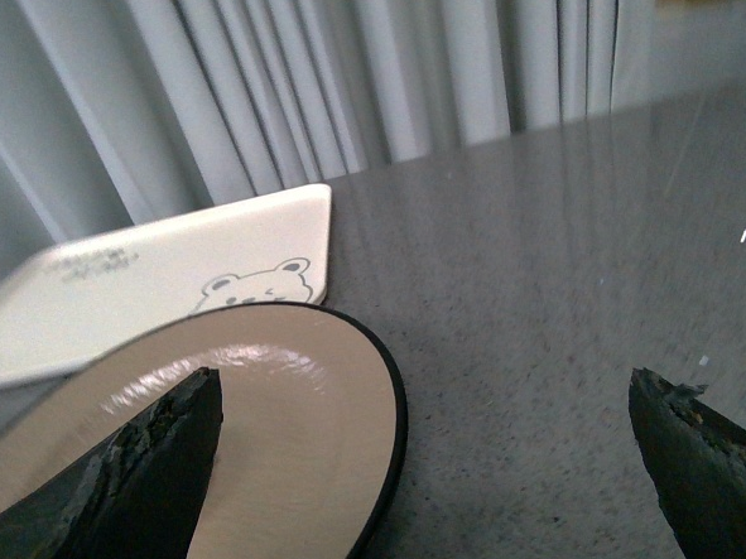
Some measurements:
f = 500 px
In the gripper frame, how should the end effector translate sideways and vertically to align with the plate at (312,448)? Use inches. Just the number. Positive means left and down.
+1.6, +5.3

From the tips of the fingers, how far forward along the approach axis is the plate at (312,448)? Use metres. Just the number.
0.098

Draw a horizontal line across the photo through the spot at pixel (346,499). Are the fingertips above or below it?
above

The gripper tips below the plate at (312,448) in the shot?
no

